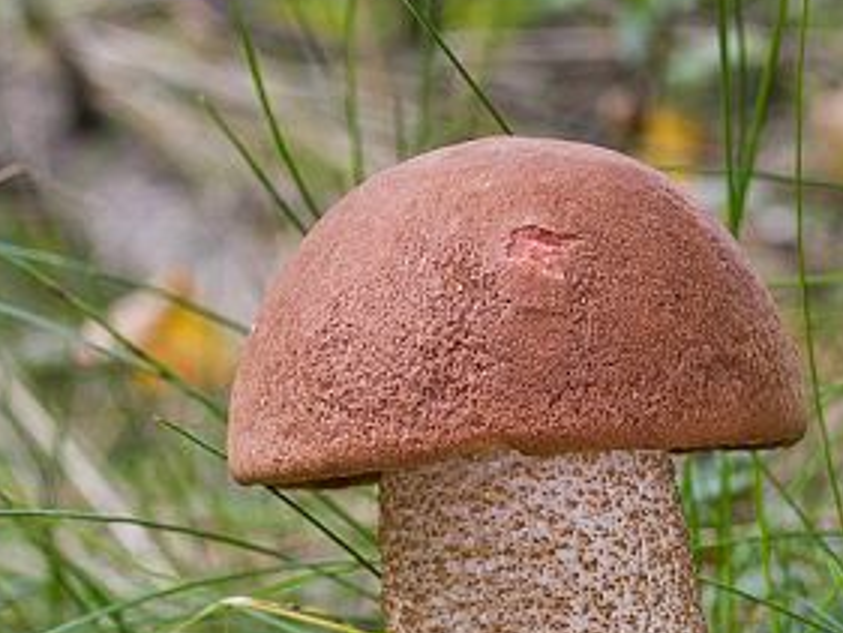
How far into the scene is the orange-brown mushroom cap at pixel (x=508, y=325), counting from the camera?
(A) 56 centimetres
(B) 30 centimetres
(B)
How long is the orange-brown mushroom cap at pixel (x=508, y=325) from one end to the other?
(A) 13 centimetres
(B) 9 centimetres
(C) 6 centimetres
(D) 5 centimetres
(C)
